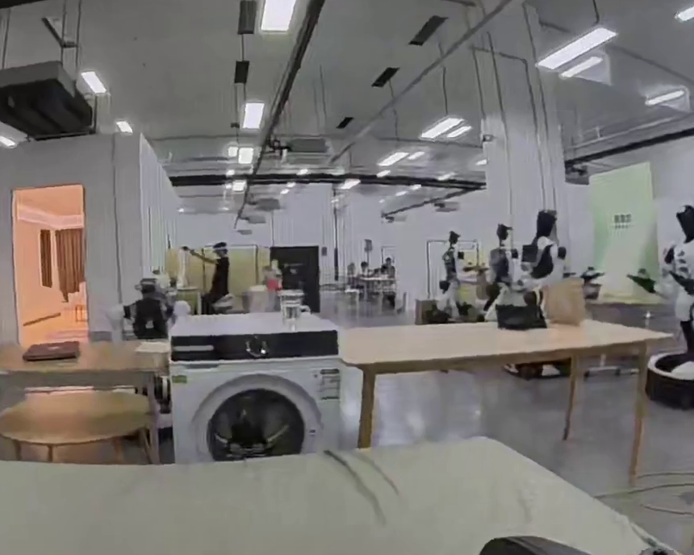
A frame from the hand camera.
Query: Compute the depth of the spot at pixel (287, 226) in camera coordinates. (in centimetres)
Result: 826.2
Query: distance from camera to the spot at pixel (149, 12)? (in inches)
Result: 233.8
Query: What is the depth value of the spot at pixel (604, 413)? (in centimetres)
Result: 309.4
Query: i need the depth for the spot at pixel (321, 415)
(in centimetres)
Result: 155.9
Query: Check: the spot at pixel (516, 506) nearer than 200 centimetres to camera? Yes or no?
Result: Yes
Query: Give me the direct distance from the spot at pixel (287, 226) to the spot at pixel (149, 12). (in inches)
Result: 172.1
